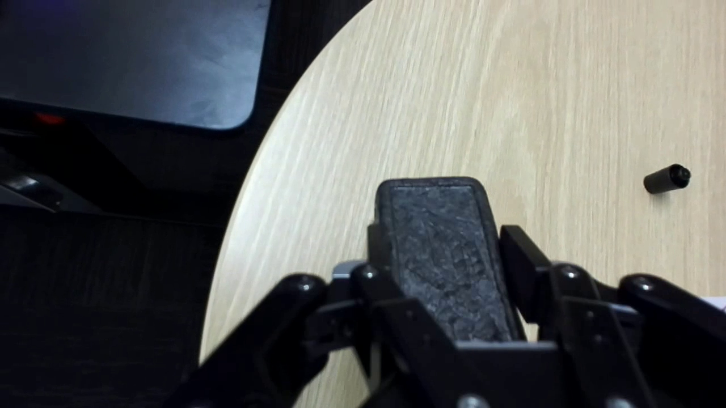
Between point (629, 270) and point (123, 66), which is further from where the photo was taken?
point (629, 270)

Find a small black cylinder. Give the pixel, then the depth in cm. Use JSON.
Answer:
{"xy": [663, 180], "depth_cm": 30.2}

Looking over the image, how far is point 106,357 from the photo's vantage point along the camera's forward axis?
846mm

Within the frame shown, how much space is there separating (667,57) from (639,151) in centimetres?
10.0

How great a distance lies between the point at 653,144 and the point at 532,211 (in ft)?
0.424

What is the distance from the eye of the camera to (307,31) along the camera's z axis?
1143mm

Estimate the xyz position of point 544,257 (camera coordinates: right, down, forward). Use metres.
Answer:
(0.059, 0.017, 0.137)

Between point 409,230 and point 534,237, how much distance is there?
0.163 metres

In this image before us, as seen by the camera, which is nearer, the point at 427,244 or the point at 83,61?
the point at 427,244

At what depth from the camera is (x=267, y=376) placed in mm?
87

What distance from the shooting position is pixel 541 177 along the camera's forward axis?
0.991 ft

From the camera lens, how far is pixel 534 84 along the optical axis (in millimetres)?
320

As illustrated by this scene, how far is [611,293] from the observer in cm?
12.2

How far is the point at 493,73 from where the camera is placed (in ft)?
1.031

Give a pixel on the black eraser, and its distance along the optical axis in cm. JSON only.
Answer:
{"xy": [433, 227], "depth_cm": 16.3}

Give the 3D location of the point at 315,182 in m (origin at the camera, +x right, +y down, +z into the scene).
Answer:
(-0.032, -0.015, 0.264)

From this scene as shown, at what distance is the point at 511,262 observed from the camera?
0.152 m

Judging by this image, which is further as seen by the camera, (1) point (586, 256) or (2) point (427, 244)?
(1) point (586, 256)

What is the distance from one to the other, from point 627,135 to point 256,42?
287 millimetres
